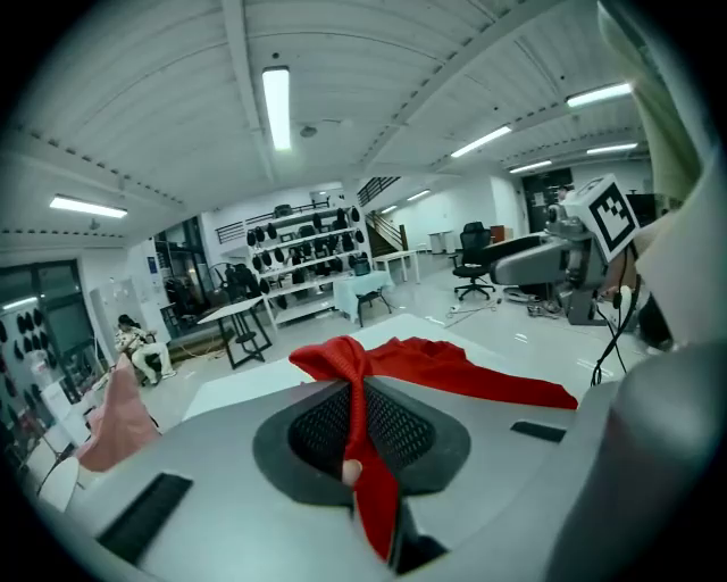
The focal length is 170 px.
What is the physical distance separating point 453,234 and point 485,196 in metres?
1.608

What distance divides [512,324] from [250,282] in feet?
14.255

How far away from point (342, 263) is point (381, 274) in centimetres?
99.1

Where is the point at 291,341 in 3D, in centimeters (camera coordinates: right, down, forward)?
(-99.6, 73.3, 237.1)

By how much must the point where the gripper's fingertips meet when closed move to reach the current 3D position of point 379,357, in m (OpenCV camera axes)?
(0.044, 0.111, 0.300)

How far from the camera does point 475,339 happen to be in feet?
5.076

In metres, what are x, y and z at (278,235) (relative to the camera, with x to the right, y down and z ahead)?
(-1.389, -0.968, 2.732)

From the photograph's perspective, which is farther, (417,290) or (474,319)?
(417,290)

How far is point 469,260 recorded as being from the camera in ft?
8.214

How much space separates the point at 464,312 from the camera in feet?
6.850

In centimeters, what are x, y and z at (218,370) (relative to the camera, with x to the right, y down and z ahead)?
(-194.0, 108.3, 185.2)

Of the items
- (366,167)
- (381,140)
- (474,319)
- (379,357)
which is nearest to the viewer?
(379,357)

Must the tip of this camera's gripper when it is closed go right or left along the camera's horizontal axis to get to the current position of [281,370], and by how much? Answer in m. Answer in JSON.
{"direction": "left", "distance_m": 0.246}

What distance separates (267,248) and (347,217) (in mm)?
1546

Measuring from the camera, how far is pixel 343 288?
2326 millimetres

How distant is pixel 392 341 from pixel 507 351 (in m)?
1.559

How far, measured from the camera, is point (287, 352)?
2.079 meters

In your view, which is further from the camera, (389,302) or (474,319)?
(389,302)

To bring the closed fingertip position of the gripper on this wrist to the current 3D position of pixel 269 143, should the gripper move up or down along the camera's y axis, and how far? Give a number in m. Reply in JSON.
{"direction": "up", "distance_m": 2.086}

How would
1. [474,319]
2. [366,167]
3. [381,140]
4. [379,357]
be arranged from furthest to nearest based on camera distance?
[366,167] → [381,140] → [474,319] → [379,357]

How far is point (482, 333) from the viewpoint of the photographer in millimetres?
1596

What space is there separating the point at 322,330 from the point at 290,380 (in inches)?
85.74

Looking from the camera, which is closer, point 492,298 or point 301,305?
point 492,298

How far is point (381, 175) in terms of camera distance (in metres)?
3.526

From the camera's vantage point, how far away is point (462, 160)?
3.390 meters

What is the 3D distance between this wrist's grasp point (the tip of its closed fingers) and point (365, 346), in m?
0.423

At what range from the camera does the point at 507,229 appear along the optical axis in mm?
3616
